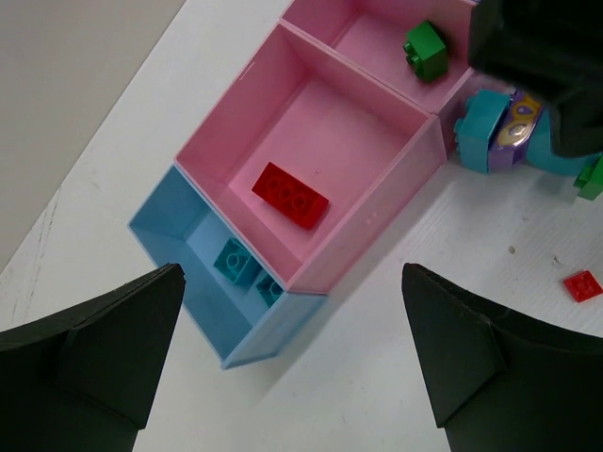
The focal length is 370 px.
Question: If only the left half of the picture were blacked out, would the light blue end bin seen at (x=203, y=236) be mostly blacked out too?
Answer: Yes.

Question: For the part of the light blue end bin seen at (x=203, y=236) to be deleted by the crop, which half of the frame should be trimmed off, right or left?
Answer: Left.

